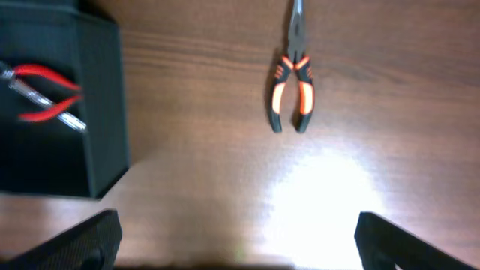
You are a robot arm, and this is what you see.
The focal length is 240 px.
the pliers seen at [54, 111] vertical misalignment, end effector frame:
Down by 2.4 cm
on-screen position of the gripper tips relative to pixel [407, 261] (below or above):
Above
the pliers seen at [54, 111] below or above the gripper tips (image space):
Above
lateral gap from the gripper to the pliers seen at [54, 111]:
Left by 22.2 cm
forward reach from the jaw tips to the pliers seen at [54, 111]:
20.1 cm
